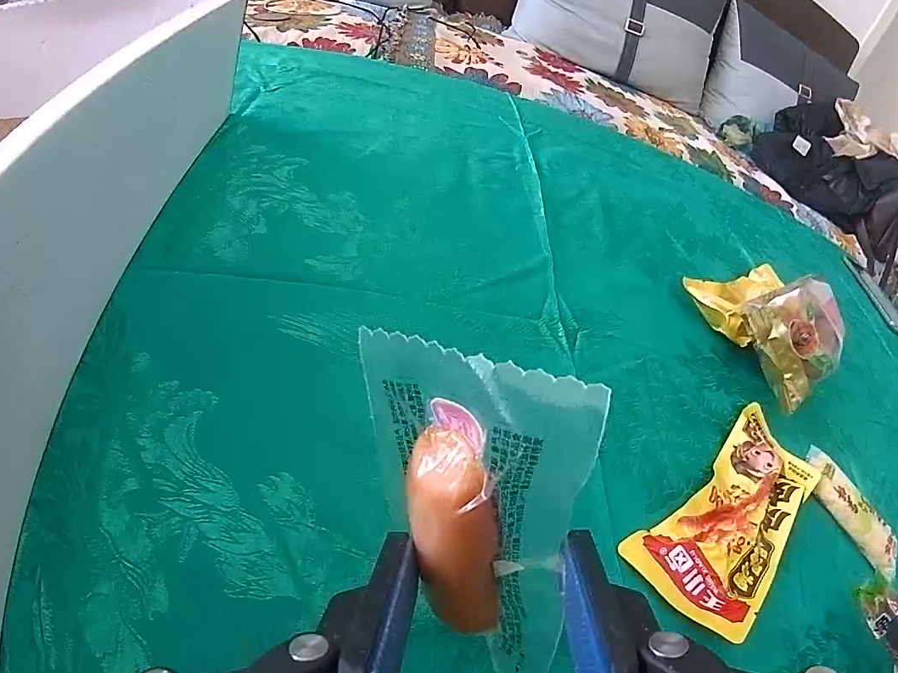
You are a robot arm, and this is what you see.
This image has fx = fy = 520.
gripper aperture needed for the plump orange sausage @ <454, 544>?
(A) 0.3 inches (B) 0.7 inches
B
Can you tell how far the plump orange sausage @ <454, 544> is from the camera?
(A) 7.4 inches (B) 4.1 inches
B
